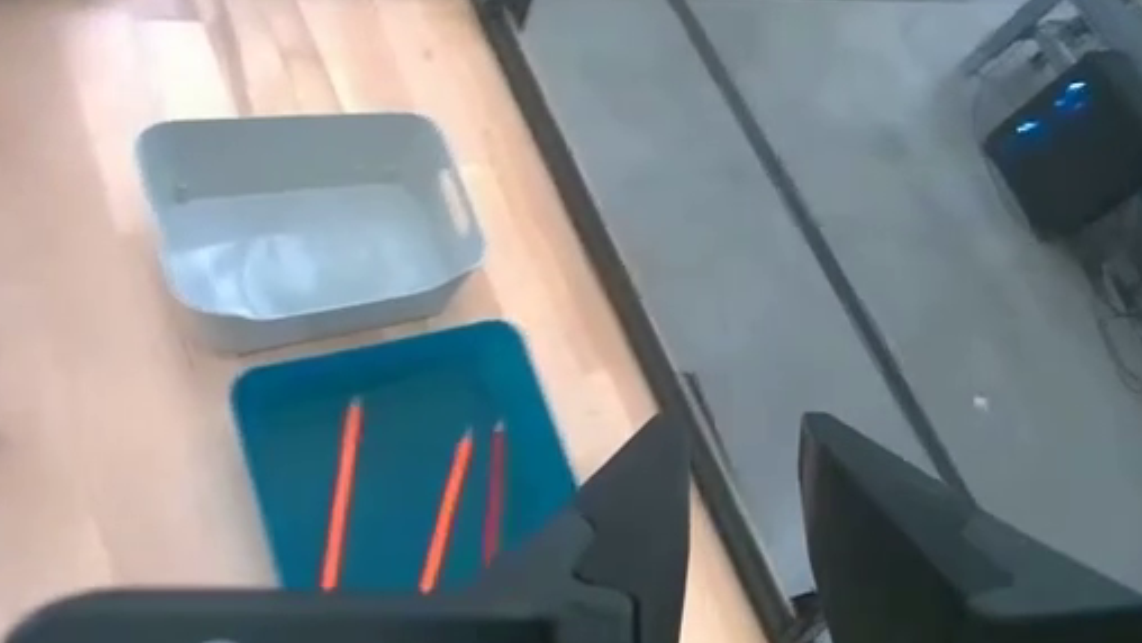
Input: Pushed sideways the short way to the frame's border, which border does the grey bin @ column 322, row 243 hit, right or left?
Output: left
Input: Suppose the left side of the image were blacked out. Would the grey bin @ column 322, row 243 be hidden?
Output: yes
